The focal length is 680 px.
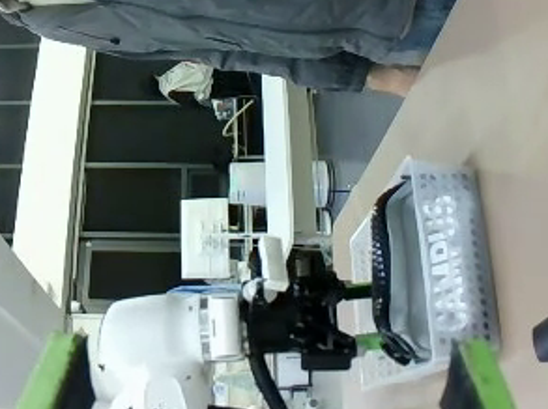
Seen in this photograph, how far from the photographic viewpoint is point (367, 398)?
1.099m

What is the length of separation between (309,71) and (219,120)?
480.9 centimetres

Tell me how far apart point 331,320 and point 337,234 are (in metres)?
0.596

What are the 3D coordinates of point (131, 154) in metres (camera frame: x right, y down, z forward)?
(-1.200, -0.420, 5.602)

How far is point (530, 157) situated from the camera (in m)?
0.562

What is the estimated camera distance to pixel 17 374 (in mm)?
4369

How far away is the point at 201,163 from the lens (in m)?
5.704

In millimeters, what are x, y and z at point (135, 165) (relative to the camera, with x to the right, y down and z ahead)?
(-1166, -325, 5604)

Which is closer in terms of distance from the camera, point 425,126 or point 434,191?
point 434,191

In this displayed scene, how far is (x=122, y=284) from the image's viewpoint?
5504 millimetres

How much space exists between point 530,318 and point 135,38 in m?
0.629

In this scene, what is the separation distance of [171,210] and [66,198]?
907mm

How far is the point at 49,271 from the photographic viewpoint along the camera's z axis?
5093mm

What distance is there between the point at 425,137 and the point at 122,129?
5.019 metres

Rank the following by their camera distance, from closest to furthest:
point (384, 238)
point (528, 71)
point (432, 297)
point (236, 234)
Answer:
point (528, 71), point (432, 297), point (384, 238), point (236, 234)

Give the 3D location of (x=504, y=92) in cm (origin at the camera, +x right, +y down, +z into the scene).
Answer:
(22.0, -10.3, 61.0)

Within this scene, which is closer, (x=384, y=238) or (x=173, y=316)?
(x=384, y=238)

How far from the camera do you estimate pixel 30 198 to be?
510.9 centimetres

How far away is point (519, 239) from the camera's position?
0.586 meters

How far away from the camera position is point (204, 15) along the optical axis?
0.831 metres

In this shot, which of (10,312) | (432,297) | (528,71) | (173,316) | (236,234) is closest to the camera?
(528,71)

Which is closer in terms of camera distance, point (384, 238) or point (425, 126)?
point (384, 238)

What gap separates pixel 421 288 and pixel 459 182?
114 millimetres
